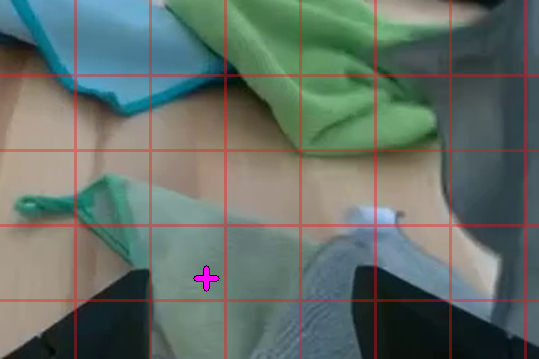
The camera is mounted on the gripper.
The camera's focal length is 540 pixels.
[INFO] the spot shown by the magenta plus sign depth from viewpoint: 205 mm
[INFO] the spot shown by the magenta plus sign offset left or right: 8 mm left
